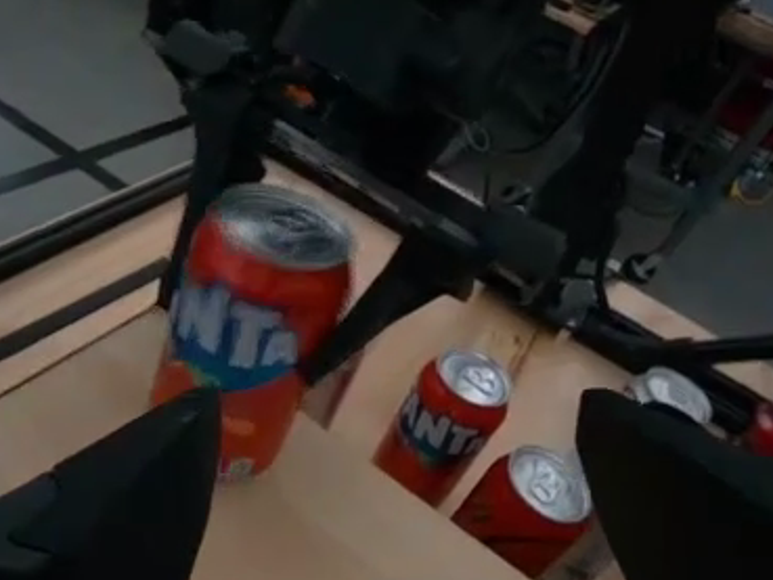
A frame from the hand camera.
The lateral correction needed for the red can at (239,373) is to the left.
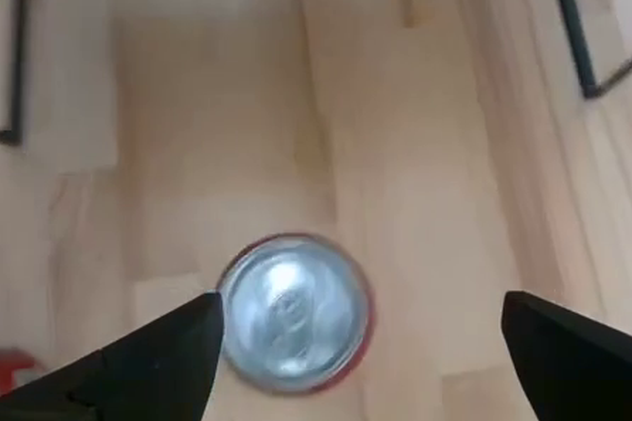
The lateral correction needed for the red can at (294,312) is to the left.
